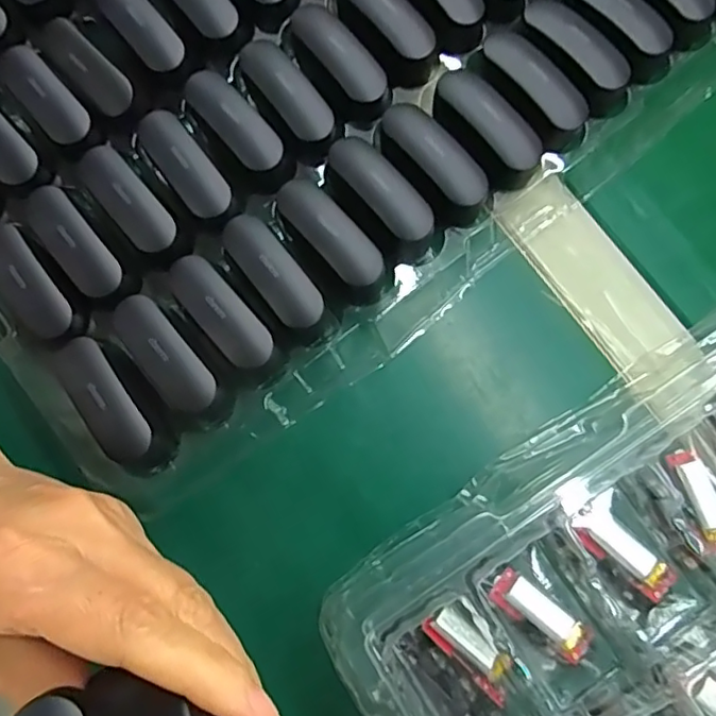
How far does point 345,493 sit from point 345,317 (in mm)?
85

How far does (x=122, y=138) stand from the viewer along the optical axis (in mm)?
306

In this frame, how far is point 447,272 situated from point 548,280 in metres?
0.053

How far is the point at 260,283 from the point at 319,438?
0.267 feet

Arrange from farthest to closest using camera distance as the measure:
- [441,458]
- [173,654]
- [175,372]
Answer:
[441,458] → [175,372] → [173,654]

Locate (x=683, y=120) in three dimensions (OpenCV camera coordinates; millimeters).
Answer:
(179, -131, 336)

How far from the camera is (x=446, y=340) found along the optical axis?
12.16 inches

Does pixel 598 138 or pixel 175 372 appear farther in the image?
pixel 598 138

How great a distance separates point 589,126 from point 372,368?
0.160 metres

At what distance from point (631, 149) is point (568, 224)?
0.057 m

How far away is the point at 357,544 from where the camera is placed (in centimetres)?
28.9

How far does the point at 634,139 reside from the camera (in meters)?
0.330

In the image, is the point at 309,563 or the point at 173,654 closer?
the point at 173,654

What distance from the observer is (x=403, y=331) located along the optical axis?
306mm

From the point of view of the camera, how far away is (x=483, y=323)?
0.312 metres

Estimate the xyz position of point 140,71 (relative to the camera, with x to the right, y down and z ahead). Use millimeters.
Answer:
(-110, -145, 309)

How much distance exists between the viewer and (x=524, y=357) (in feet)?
1.011

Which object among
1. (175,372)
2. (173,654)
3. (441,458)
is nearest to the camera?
(173,654)

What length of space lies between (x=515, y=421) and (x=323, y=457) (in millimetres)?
96

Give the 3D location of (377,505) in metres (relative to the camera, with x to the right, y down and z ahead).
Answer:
(0.009, 0.070, 0.291)

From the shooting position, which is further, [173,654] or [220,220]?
[220,220]

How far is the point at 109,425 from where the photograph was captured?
259 millimetres

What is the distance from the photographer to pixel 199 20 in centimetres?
30.8
